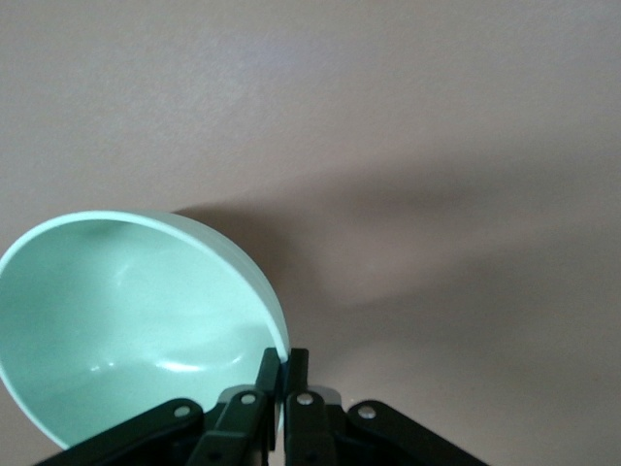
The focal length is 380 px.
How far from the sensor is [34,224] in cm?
20.6

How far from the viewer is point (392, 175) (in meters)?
0.194

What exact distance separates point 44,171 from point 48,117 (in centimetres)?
2.8

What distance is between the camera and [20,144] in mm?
195

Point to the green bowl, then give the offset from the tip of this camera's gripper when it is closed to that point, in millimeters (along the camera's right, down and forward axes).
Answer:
(127, 320), offset (-85, -15, 30)

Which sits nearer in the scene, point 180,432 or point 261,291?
point 180,432

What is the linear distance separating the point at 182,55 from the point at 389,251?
0.474 ft

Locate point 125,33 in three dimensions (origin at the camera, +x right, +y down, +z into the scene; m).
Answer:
(-0.091, -0.098, 0.181)

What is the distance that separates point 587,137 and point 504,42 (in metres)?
0.064

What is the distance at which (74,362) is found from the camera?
0.590ft

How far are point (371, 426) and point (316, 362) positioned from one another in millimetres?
122

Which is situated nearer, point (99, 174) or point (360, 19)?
point (360, 19)

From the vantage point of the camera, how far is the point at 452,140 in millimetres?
188

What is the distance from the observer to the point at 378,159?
0.192 meters

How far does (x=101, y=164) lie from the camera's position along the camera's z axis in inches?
7.74

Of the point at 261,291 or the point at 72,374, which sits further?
the point at 72,374

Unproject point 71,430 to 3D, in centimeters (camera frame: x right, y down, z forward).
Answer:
(-10.9, 8.9, 16.8)

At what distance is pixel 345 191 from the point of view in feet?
0.644
